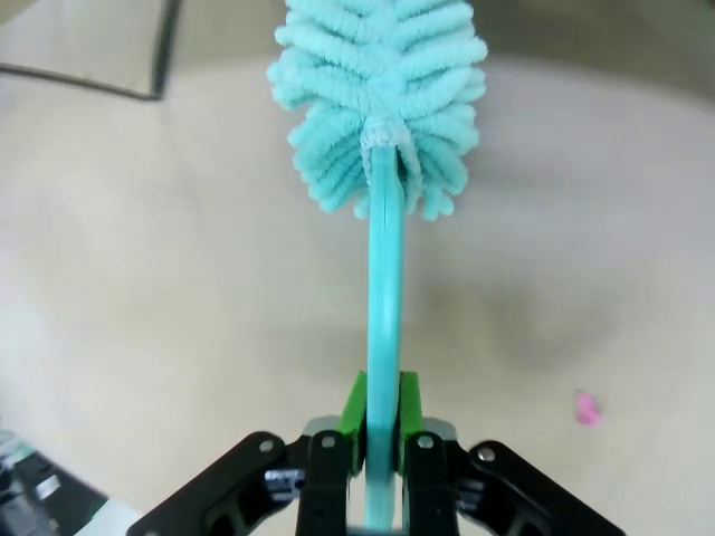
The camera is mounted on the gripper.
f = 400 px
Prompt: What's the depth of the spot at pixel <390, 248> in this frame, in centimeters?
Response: 12.0

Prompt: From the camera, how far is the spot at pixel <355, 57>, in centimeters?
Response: 12.1

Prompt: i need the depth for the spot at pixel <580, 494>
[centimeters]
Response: 21.6

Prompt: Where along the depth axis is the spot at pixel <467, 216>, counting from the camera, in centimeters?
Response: 20.3

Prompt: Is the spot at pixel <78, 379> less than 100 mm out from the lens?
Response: No.

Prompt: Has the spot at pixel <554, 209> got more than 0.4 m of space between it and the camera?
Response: No.

